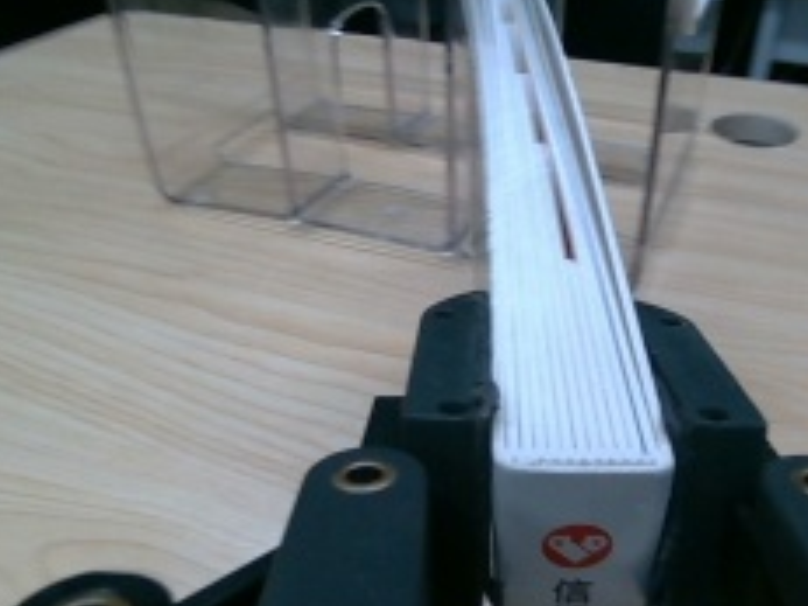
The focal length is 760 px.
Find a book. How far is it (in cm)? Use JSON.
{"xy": [571, 443], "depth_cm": 7.6}
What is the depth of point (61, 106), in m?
0.483
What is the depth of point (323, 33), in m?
0.336
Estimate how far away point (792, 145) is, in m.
0.423
